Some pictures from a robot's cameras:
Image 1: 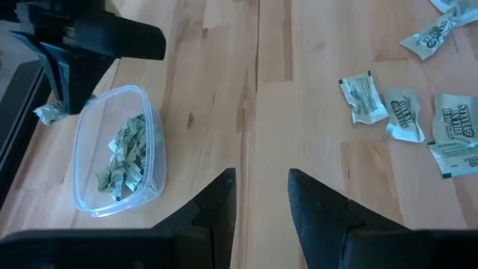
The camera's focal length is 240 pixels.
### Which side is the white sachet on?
right

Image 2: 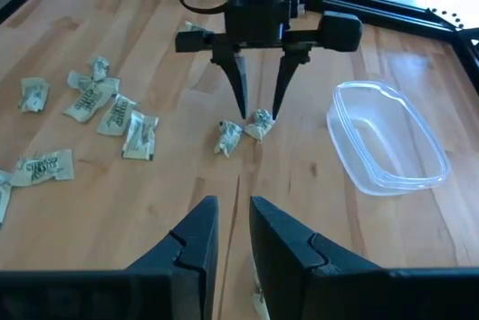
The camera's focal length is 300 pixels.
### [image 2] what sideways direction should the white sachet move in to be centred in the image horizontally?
right

